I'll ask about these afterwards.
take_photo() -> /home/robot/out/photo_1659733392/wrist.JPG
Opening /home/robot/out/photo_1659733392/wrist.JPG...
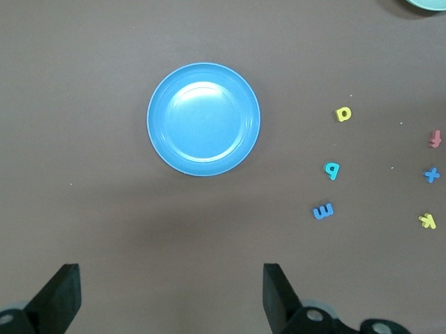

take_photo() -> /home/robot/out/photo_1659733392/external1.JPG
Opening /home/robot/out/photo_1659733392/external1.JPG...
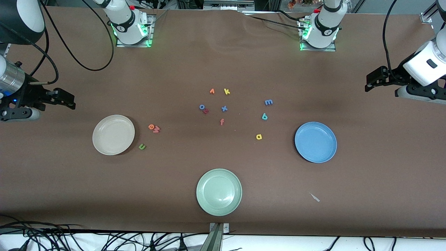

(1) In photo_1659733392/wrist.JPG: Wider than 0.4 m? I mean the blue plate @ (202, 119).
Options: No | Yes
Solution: No
